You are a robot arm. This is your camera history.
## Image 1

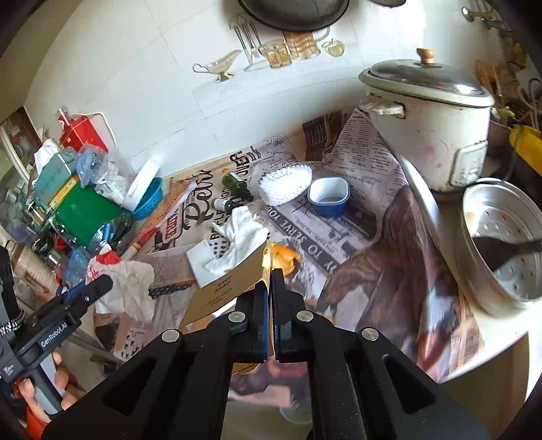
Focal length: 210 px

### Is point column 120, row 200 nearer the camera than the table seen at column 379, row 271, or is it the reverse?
The table seen at column 379, row 271.

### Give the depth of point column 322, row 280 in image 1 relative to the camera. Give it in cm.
Approx. 27.6 centimeters.

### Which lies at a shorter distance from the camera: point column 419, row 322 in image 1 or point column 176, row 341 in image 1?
Point column 176, row 341 in image 1.

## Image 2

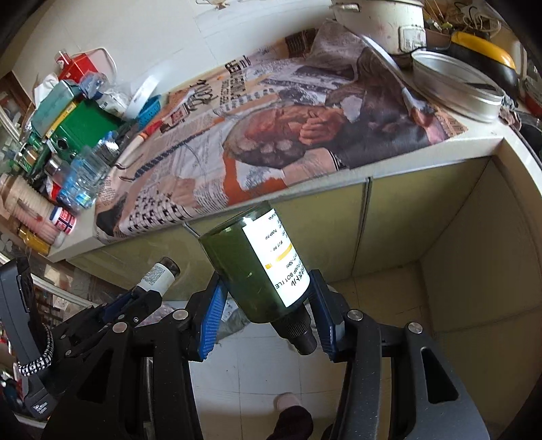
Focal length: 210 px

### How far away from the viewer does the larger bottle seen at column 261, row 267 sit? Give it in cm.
Approx. 9.1 centimeters.

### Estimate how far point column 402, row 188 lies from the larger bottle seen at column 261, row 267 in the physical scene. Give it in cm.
Approx. 33.5 centimeters.

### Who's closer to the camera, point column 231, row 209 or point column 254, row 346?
Point column 231, row 209.

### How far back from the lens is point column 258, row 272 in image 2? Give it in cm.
Approx. 9.1 centimeters.

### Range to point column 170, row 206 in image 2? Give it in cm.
Approx. 29.1 centimeters.

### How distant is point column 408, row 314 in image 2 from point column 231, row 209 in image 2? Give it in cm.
Approx. 84.9 centimeters.

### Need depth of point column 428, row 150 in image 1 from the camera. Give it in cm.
Approx. 21.2 centimeters.

